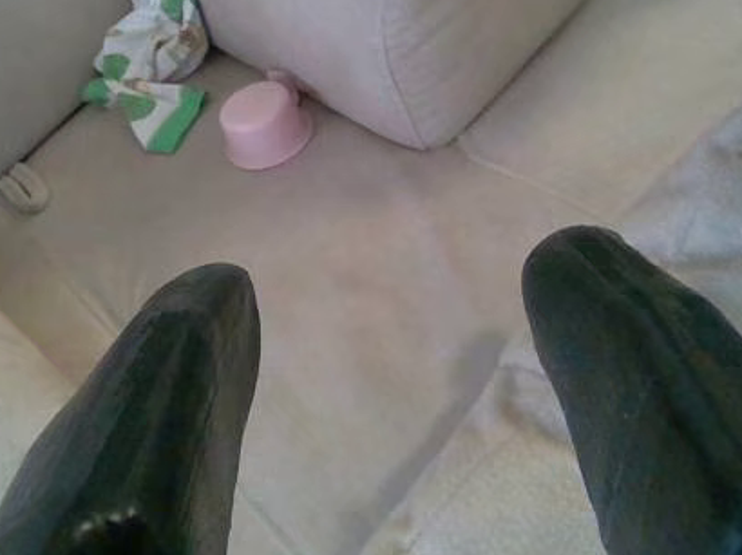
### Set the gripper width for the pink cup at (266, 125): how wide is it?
Around 6.9 cm, I'd say.

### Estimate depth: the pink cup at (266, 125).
Maybe 60.3 cm.

